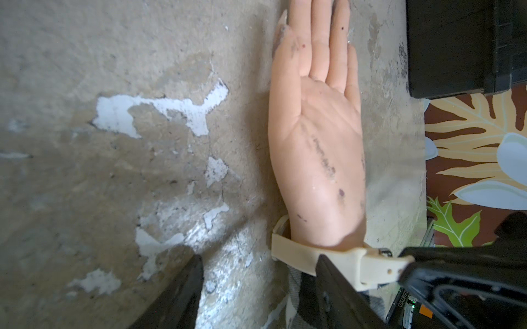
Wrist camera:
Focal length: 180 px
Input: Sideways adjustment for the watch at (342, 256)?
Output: right 0.04 m
